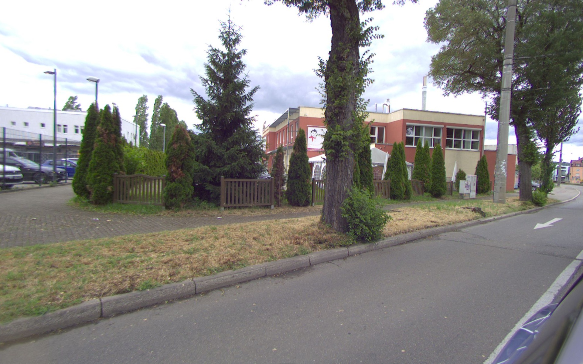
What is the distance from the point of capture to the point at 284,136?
34.6 metres

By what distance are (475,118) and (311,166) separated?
76.7ft

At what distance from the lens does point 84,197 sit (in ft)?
33.7

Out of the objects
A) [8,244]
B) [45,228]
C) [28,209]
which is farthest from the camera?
[28,209]

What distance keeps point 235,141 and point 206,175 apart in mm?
1710

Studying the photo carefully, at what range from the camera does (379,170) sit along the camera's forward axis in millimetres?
25805

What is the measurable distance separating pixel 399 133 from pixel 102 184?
23.8 m

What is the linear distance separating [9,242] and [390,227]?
8.09 m

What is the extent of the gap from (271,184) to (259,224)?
3832 millimetres

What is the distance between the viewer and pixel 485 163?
2468 centimetres

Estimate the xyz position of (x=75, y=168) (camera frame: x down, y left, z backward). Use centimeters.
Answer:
(-33, 734, -1044)

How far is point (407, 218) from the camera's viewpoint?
923cm

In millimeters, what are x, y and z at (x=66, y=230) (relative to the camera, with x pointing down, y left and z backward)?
(1101, 4803, -6554)

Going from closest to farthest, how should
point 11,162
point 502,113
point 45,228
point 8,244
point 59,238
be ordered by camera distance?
point 8,244 → point 59,238 → point 45,228 → point 11,162 → point 502,113

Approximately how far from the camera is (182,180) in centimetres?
945

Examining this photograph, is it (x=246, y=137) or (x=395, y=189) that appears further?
(x=395, y=189)

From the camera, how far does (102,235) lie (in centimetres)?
622

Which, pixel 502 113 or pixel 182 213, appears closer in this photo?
pixel 182 213

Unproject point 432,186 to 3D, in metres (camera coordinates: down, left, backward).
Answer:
(0.50, -9.32, -19.40)

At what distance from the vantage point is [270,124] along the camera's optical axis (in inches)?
1503

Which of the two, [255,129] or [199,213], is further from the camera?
[255,129]

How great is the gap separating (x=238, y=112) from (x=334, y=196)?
722 cm

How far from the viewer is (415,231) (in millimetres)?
7859
